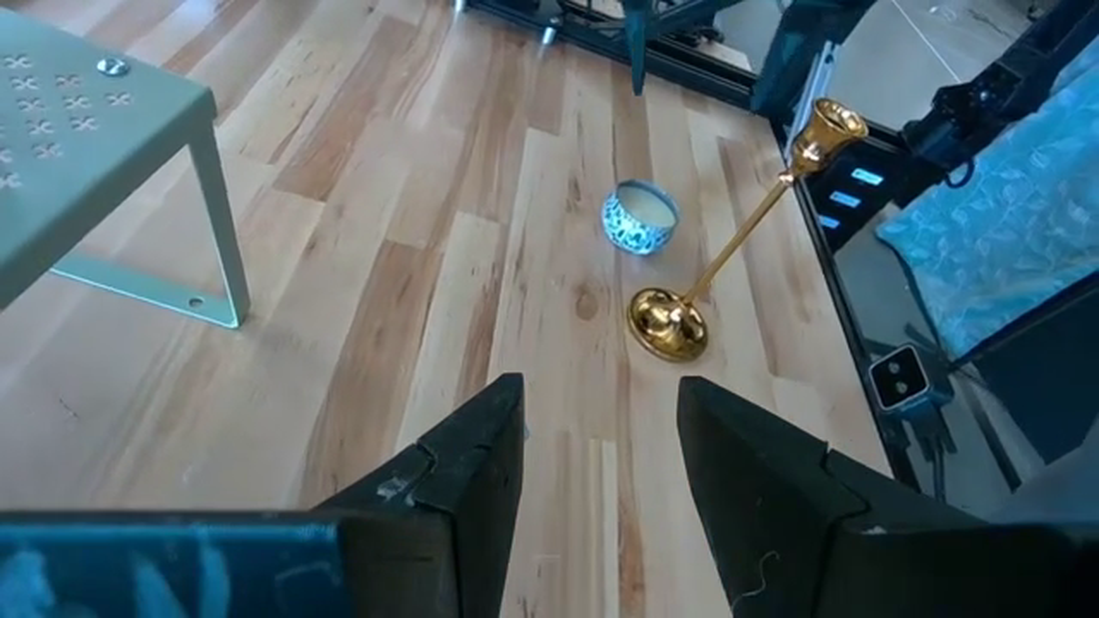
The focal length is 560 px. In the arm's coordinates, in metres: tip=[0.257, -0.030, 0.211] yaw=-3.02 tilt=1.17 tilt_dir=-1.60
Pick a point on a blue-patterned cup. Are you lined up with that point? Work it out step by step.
Blue-patterned cup: at (639, 206)
Going straight down, the gripper lands: below the image
Offset right in the image ≈ 0.117 m
Offset up in the image ≈ 0.332 m
Image right, in the arm's axes = (cos(yaw), sin(yaw)) = (cos(-3.02), sin(-3.02)) = (-0.993, -0.121)
Image up, in the arm's axes = (-sin(yaw), cos(yaw)) = (0.121, -0.993)
Move = offset right × image right + offset up × image up = 0.117 × (-0.993, -0.121) + 0.332 × (0.121, -0.993) = (-0.076, -0.344) m
Goal = tip + move = (0.257, -0.030) + (-0.076, -0.344) = (0.181, -0.374) m
Distance to move = √((-0.076)² + (-0.344)²) = 0.352 m
Lined up (within 0.02 m)? 0.352 ≥ 0.02, so no
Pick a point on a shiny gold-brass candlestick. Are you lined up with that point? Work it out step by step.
Shiny gold-brass candlestick: at (665, 320)
Going straight down, the gripper lands: below the image
Offset right in the image ≈ 0.140 m
Offset up in the image ≈ 0.231 m
Image right, in the arm's axes = (cos(yaw), sin(yaw)) = (cos(-3.02), sin(-3.02)) = (-0.993, -0.121)
Image up, in the arm's axes = (-sin(yaw), cos(yaw)) = (0.121, -0.993)
Move = offset right × image right + offset up × image up = 0.140 × (-0.993, -0.121) + 0.231 × (0.121, -0.993) = (-0.111, -0.246) m
Goal = tip + move = (0.257, -0.030) + (-0.111, -0.246) = (0.146, -0.276) m
Distance to move = √((-0.111)² + (-0.246)²) = 0.270 m
Lined up (within 0.02 m)? 0.270 ≥ 0.02, so no
